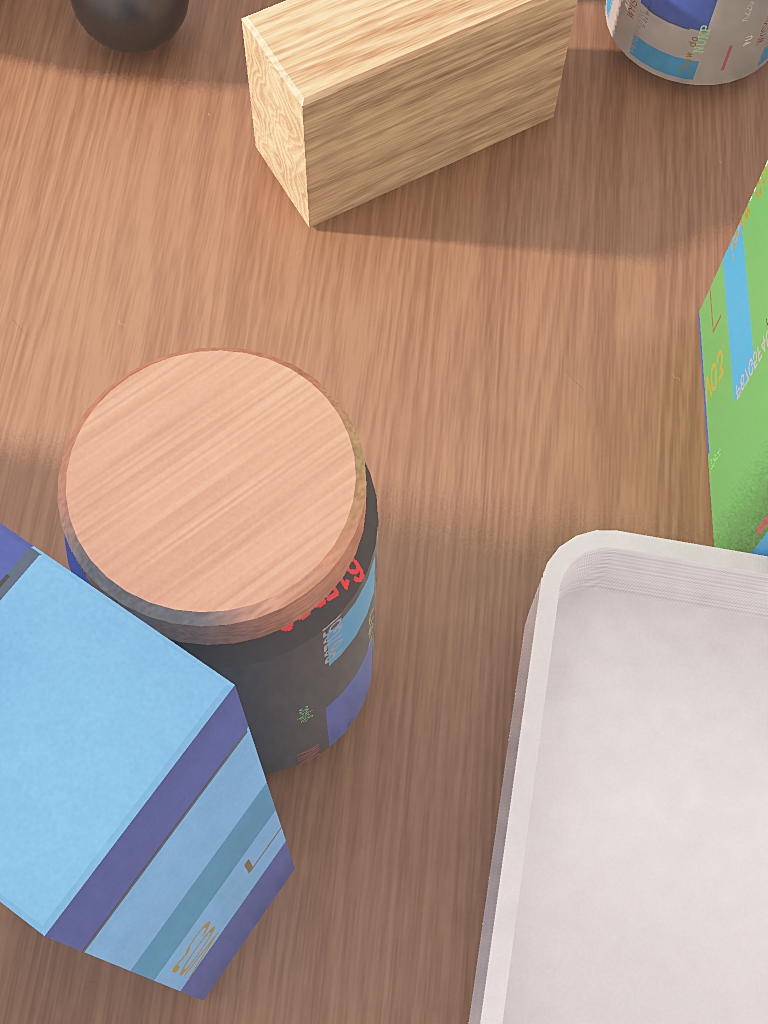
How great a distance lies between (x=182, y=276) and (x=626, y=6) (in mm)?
173

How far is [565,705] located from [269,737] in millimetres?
89

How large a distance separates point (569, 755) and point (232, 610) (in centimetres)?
14.3

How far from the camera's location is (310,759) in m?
0.332

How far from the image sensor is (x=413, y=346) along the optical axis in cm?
39.1

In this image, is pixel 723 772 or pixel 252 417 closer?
pixel 252 417

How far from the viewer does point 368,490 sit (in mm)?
256

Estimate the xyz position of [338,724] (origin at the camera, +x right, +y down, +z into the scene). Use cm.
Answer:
(-1.2, 5.4, 32.1)

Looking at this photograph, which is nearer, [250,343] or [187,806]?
[187,806]

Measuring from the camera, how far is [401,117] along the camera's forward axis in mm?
383

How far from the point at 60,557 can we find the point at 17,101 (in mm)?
169

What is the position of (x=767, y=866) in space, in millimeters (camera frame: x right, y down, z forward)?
(100, 92, 326)

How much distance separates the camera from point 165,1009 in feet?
1.025

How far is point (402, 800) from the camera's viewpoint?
1.097 feet

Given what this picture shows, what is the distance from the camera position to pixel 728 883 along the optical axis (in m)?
0.324

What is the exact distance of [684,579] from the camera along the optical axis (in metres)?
0.338

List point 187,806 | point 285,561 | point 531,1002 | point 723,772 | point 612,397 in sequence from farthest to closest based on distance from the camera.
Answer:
point 612,397, point 723,772, point 531,1002, point 285,561, point 187,806
